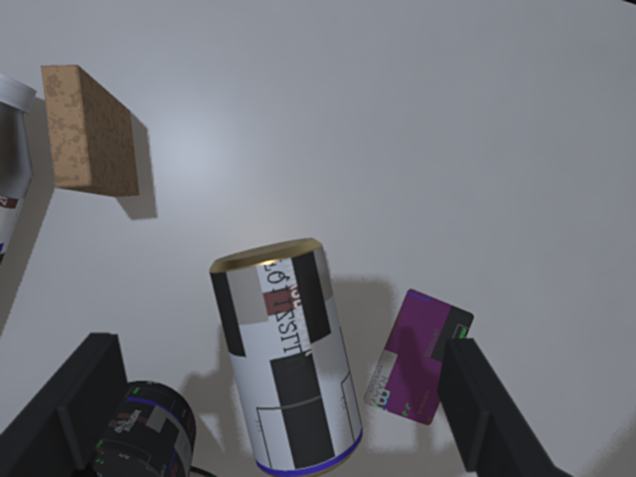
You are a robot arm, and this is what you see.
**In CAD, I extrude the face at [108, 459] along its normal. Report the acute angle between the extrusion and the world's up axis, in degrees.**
About 0°

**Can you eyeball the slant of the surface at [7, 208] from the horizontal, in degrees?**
About 79°

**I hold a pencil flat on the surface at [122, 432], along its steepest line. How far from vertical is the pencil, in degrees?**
About 2°

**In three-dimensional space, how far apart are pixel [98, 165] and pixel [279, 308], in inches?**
About 4 inches

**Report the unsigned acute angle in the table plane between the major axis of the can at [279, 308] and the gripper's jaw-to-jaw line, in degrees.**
About 76°

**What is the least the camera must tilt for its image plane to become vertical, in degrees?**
About 81°

